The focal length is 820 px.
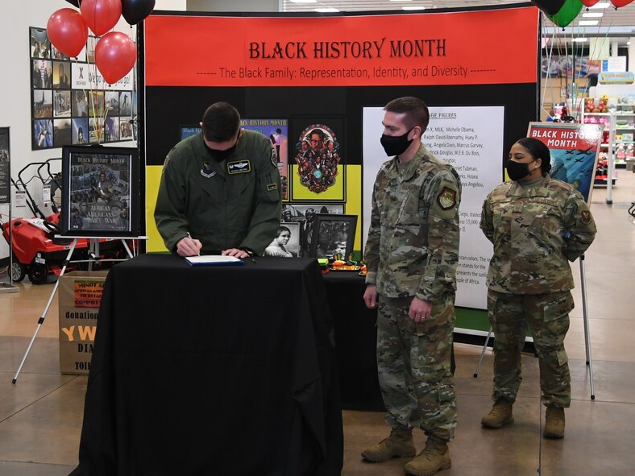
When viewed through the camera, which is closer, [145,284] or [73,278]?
[145,284]

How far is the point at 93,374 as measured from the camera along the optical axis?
128 inches

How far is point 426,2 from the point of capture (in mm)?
15308

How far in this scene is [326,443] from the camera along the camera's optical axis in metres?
3.41

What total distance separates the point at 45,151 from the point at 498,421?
7501mm

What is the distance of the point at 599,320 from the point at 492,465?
3609 millimetres

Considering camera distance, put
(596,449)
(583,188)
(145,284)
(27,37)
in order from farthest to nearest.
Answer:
(27,37), (583,188), (596,449), (145,284)

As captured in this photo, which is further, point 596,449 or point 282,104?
point 282,104

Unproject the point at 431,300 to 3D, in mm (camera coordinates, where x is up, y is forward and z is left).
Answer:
(-257, 3385, -472)

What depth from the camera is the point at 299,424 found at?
319 cm

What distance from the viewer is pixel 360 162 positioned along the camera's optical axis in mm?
5533

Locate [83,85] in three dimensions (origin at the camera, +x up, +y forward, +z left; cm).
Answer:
(208, 1112, 319)

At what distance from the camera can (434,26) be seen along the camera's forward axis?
211 inches

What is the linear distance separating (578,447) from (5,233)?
20.7 feet

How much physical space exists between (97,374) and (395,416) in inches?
53.0

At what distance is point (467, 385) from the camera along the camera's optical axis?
16.6 ft

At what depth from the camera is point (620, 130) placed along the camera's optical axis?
2297 centimetres

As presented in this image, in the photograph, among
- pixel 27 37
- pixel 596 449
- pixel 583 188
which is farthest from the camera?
pixel 27 37

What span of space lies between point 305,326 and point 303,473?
599mm

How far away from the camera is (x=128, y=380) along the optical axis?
10.8 ft

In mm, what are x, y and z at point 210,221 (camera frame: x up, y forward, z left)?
(73, 3699, 483)

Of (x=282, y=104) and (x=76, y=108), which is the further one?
(x=76, y=108)

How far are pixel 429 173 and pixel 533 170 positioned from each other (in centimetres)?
90
